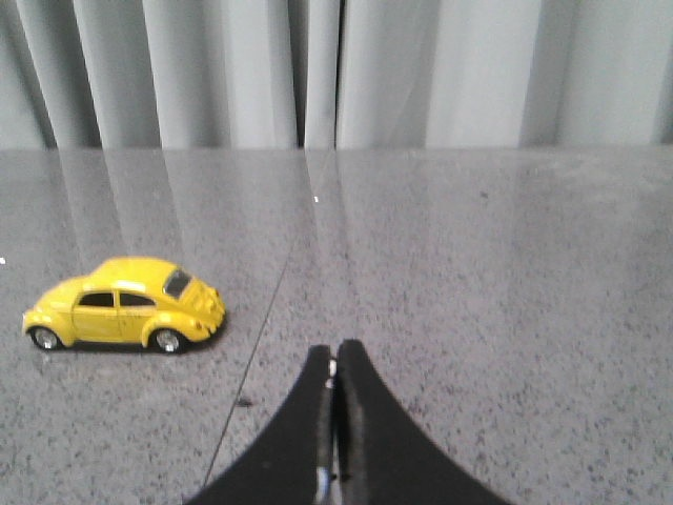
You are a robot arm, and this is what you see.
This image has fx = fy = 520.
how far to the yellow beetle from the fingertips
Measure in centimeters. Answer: 19.2
